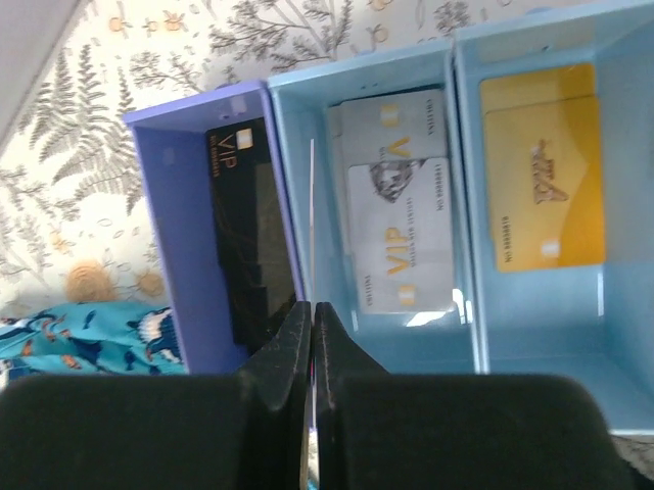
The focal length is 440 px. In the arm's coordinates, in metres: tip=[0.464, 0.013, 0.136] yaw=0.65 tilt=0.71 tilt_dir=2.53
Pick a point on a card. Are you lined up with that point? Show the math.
Card: at (398, 189)
Where the gripper would land if lowered straight down: (366, 245)
Gap right in the image ≈ 0.017 m
Gap up in the image ≈ 0.032 m
Image right, in the arm's axes = (cos(yaw), sin(yaw)) = (cos(0.65), sin(0.65)) = (0.796, 0.605)
Image up, in the arm's axes = (-sin(yaw), cos(yaw)) = (-0.605, 0.796)
Move = gap right × image right + gap up × image up = 0.017 × (0.796, 0.605) + 0.032 × (-0.605, 0.796) = (-0.006, 0.036) m
Target = tip + move = (0.464, 0.013) + (-0.006, 0.036) = (0.458, 0.049) m
Length of the move = √((-0.006)² + 0.036²) = 0.036 m
Lined up (within 0.02 m)? 0.036 ≥ 0.02, so no
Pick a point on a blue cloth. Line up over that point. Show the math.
Blue cloth: at (93, 337)
Where the gripper would land if lowered straight down: (366, 245)
Gap right in the image ≈ -0.178 m
Gap up in the image ≈ -0.068 m
Image right, in the arm's axes = (cos(yaw), sin(yaw)) = (cos(0.65), sin(0.65)) = (0.796, 0.605)
Image up, in the arm's axes = (-sin(yaw), cos(yaw)) = (-0.605, 0.796)
Move = gap right × image right + gap up × image up = -0.178 × (0.796, 0.605) + (-0.068) × (-0.605, 0.796) = (-0.101, -0.162) m
Target = tip + move = (0.464, 0.013) + (-0.101, -0.162) = (0.363, -0.149) m
Length of the move = √((-0.101)² + (-0.162)²) = 0.191 m
Lined up before moving (within 0.02 m)? 0.191 ≥ 0.02, so no
